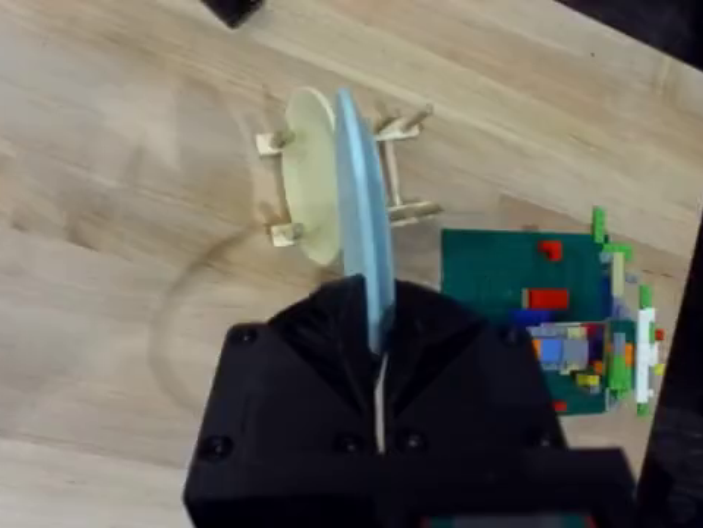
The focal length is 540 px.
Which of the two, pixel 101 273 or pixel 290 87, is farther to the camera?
pixel 290 87

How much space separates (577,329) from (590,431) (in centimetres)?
14.1

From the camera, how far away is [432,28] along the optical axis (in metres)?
0.439

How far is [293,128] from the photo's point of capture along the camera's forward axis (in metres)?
0.372

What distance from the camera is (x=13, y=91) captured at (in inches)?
14.56

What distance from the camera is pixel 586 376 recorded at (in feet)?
1.473

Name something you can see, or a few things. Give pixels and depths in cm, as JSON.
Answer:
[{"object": "cream plate", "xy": [312, 191], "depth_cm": 36.1}, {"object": "rack", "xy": [393, 163], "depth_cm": 42.8}]

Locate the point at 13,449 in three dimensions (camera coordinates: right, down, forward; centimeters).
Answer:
(-22.7, 12.5, 37.3)

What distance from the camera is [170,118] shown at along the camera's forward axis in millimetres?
393

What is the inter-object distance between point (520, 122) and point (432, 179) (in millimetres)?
98

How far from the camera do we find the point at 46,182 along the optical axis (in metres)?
0.375

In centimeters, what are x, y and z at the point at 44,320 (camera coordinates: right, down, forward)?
(-20.9, 3.9, 37.6)

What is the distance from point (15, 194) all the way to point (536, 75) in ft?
1.368

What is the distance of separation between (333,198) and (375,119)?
13.1 centimetres

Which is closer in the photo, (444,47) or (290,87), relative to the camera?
(290,87)

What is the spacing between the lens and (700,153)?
19.81 inches

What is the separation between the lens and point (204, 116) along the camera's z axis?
0.398 metres

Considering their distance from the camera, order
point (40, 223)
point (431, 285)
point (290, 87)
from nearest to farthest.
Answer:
1. point (40, 223)
2. point (290, 87)
3. point (431, 285)
